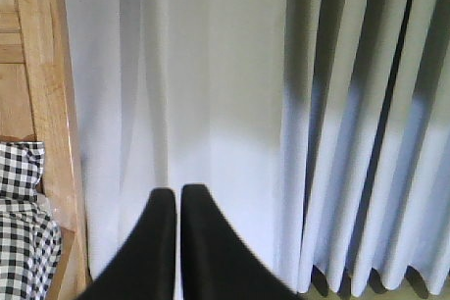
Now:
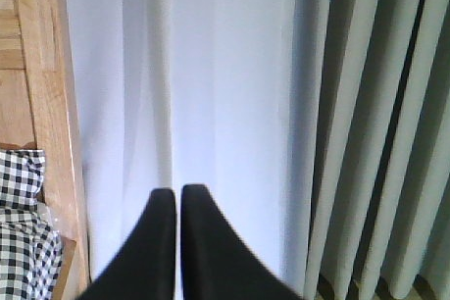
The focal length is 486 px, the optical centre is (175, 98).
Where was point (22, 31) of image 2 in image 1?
[21, 26]
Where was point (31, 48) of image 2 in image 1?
[31, 42]
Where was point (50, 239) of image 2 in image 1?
[49, 229]
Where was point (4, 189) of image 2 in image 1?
[4, 180]
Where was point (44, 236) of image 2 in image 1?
[44, 226]
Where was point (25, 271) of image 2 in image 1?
[26, 257]
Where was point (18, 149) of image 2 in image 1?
[18, 141]
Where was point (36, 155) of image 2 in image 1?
[36, 147]
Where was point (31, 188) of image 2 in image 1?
[31, 179]
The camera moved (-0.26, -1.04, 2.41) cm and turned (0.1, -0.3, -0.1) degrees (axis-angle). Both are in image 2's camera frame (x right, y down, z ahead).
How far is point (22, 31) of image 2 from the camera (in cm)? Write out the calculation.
Match in image 1: (21, 26)
Lens distortion: small
With the camera's turn undone = (21, 26) rotated by (-0.1, 0.3, 0.1) degrees = (24, 27)
Disparity in y = 27 − 31 = -4 px, too small to triangulate
Estimated depth ≈ 75.7 cm
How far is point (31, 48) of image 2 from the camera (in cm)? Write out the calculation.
Match in image 1: (31, 42)
Lens distortion: small
With the camera's turn undone = (31, 42) rotated by (-0.1, 0.3, 0.1) degrees = (34, 43)
Disparity in y = 43 − 48 = -5 px, too small to triangulate
Estimated depth ≈ 76.6 cm
